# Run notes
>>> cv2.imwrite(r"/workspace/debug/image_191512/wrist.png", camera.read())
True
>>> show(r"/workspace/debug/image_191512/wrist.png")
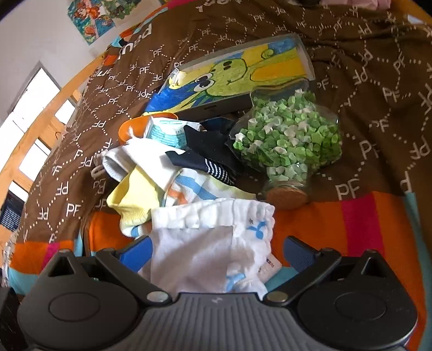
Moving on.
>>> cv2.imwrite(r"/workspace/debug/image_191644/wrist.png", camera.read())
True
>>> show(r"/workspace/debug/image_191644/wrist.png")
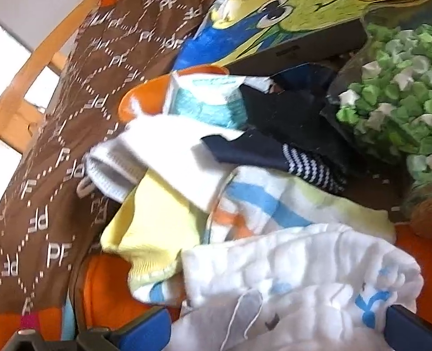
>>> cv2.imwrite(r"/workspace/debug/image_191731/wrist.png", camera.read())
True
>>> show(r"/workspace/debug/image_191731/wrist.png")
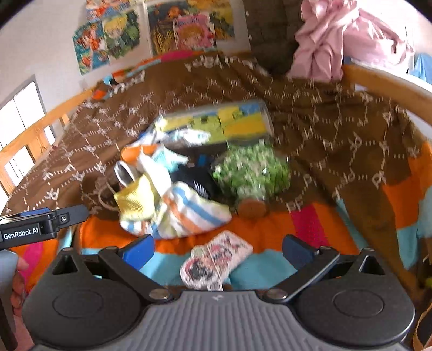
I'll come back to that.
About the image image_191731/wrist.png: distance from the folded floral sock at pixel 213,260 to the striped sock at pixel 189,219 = 7.8 cm
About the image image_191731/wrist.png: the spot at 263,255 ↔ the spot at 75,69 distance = 159.9 cm
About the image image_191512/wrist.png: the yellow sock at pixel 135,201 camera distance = 21.3 cm
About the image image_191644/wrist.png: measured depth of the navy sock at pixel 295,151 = 19.5 cm
